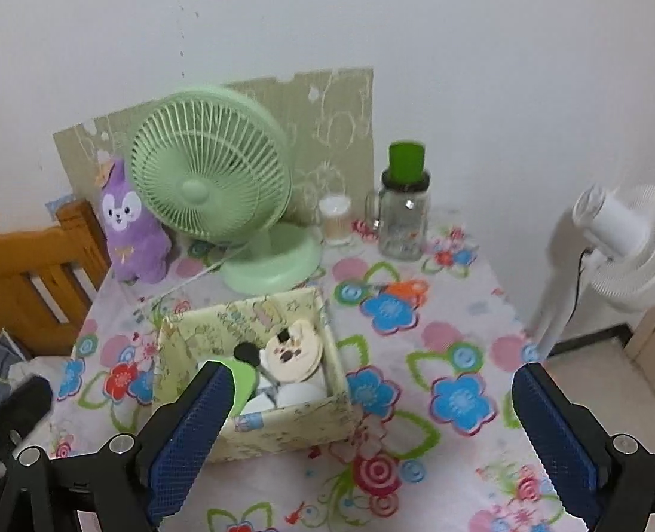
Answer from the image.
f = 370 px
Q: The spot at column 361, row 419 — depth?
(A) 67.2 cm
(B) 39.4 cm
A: B
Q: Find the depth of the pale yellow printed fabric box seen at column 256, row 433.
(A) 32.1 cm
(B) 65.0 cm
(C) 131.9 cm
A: A
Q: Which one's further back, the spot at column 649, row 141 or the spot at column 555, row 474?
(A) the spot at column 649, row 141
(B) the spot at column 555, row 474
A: A
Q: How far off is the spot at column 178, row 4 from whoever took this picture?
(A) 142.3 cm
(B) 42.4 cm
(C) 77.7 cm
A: B
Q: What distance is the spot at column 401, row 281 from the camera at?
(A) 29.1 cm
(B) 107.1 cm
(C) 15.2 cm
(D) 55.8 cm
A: D
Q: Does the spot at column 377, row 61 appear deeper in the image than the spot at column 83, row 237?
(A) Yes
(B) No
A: B
